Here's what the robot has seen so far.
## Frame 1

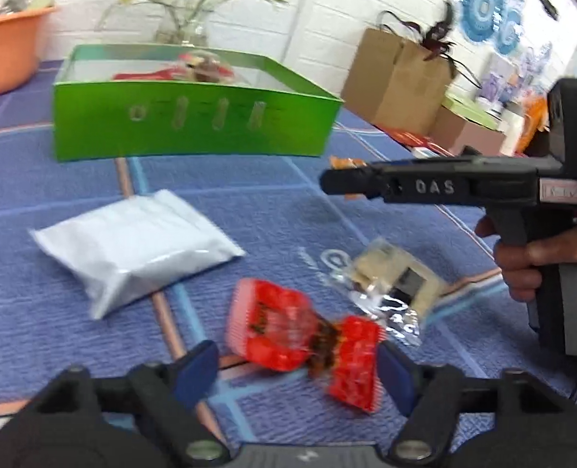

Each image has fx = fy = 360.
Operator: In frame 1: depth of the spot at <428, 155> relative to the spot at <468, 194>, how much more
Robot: 58.2 cm
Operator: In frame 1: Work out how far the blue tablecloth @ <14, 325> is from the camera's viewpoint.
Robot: 13.2 cm
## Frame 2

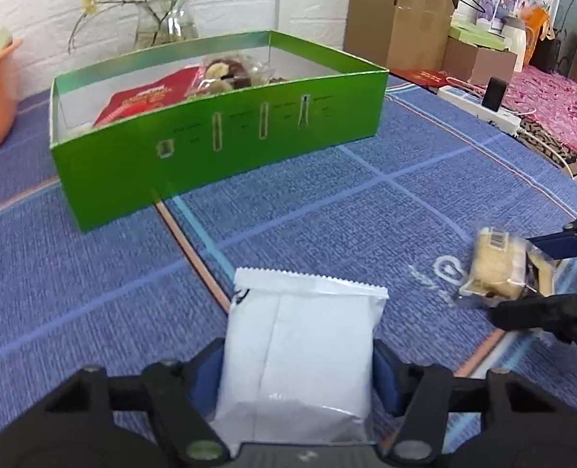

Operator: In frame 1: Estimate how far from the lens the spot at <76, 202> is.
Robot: 21.7 cm
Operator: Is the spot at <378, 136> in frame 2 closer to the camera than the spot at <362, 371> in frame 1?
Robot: No
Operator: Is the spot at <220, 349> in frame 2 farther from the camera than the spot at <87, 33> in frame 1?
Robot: No
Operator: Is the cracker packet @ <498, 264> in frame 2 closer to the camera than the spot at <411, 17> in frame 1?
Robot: Yes
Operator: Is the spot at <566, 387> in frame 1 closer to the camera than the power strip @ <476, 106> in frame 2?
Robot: Yes
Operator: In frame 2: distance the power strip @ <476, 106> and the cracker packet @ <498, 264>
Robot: 56.8 cm
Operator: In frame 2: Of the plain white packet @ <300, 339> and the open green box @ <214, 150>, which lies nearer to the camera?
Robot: The plain white packet
